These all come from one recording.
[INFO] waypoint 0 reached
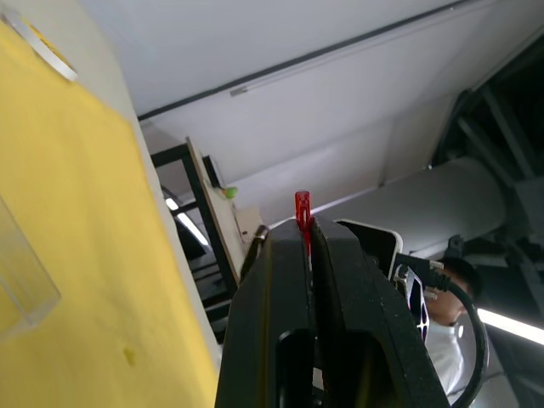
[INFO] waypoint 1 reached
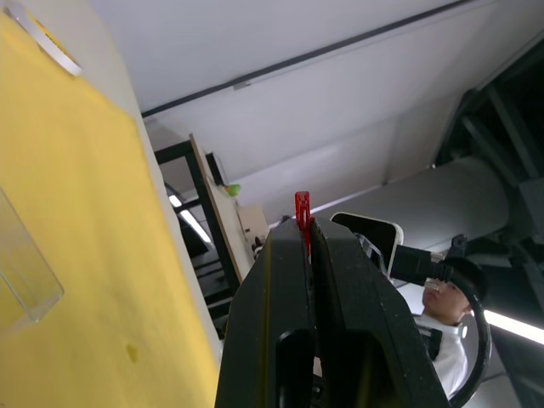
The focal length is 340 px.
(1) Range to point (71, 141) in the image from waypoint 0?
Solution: ~38 centimetres.
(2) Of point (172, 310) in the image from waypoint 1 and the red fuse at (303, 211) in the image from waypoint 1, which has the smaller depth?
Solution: The red fuse at (303, 211) in the image from waypoint 1.
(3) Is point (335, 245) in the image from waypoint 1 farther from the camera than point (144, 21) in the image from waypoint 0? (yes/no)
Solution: No.
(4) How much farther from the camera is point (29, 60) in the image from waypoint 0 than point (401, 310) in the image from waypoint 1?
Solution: 30 centimetres.
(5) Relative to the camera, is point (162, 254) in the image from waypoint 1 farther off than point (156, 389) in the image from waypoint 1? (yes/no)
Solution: Yes.
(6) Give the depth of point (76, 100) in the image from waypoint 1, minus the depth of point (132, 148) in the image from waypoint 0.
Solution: -18 centimetres.
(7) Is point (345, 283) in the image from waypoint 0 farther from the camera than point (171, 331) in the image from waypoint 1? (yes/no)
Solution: No.
